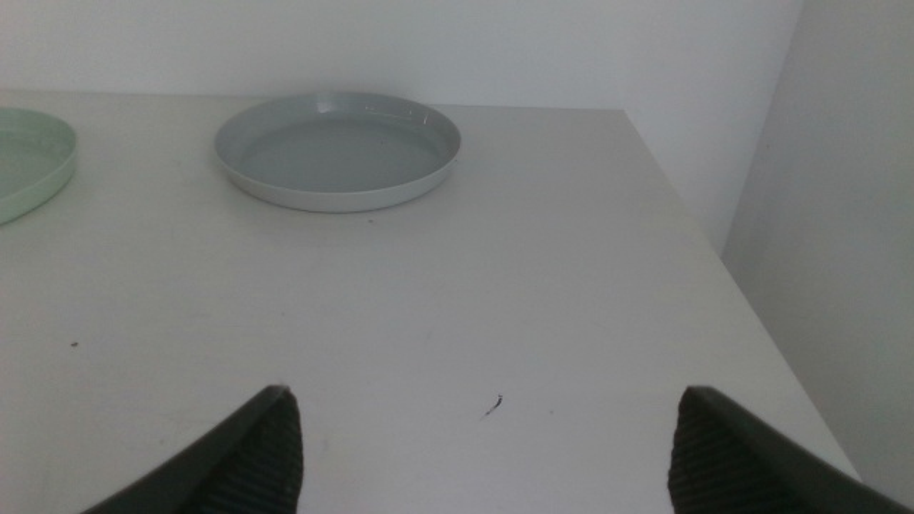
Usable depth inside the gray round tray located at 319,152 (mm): 18
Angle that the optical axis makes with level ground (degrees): 35
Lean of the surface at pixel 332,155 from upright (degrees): 89
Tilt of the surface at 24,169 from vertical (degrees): 89
